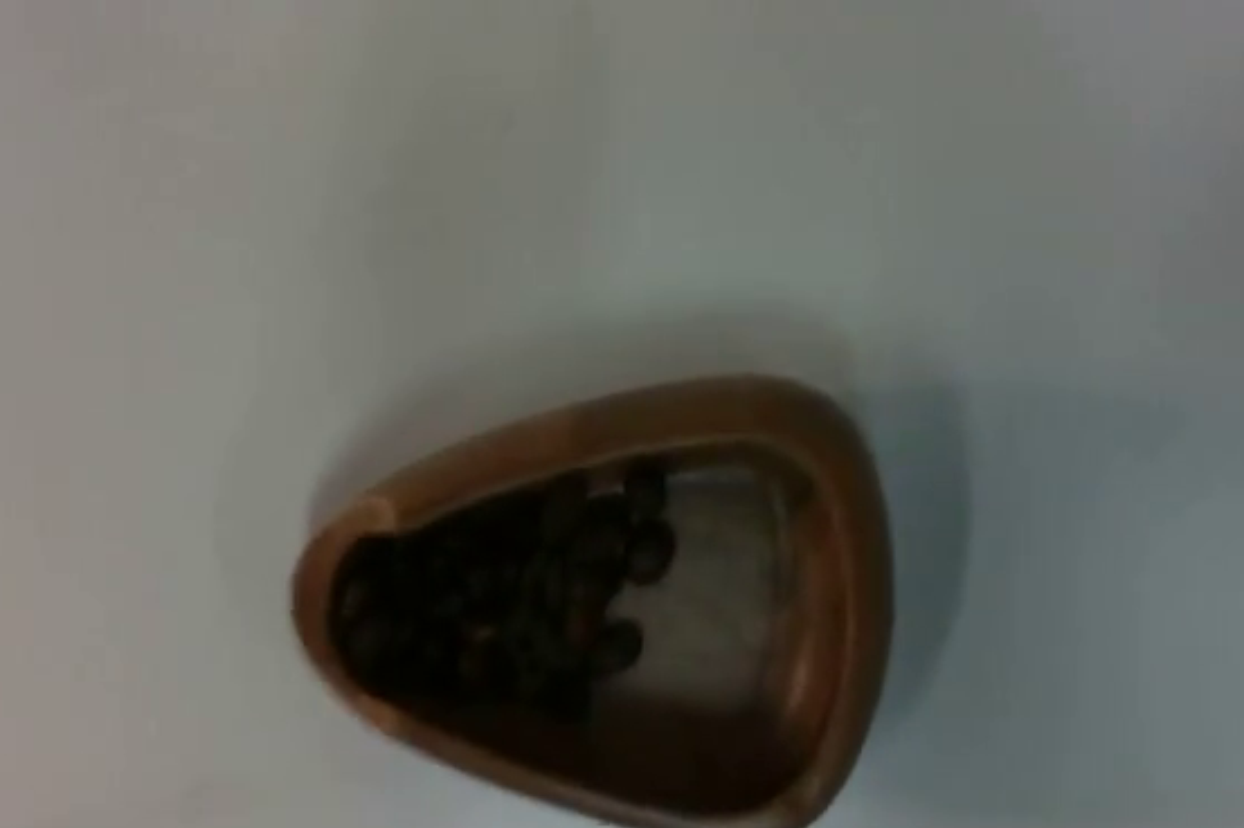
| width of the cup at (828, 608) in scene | 7 cm |
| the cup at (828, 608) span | 10 cm |
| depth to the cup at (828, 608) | 22 cm |
